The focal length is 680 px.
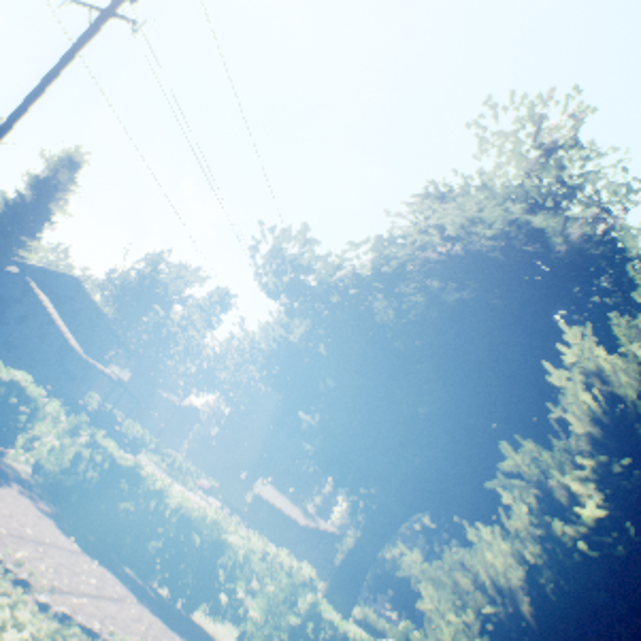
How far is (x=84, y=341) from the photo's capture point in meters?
61.3

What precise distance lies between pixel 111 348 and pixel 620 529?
62.5m

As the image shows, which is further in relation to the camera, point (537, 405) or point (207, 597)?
point (537, 405)

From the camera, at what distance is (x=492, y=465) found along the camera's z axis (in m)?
26.4

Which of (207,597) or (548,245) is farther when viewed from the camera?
(548,245)

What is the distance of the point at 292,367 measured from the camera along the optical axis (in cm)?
3634

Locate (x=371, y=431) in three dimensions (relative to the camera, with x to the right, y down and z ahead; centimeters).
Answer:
(167, 395, 2569)

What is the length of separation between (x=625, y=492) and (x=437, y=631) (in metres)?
3.20

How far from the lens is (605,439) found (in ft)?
36.6

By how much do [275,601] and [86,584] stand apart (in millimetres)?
3905

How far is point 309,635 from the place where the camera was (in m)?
13.0

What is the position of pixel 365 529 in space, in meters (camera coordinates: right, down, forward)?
(1.85, 9.76, 33.59)

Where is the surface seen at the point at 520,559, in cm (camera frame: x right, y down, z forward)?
(291, 355, 1105)

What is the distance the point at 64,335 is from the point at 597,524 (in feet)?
155

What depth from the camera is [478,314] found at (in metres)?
25.5

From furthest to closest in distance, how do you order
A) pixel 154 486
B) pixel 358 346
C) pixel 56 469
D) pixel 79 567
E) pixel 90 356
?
pixel 90 356
pixel 358 346
pixel 56 469
pixel 154 486
pixel 79 567

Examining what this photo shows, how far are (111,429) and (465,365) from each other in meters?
31.5

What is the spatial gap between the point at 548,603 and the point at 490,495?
17579 millimetres

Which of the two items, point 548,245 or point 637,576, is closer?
point 637,576

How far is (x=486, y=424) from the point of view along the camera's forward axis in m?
26.9

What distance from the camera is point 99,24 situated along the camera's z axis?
44.7 ft

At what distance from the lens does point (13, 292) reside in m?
51.5

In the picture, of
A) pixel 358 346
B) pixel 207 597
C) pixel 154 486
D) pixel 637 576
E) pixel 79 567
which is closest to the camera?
pixel 637 576
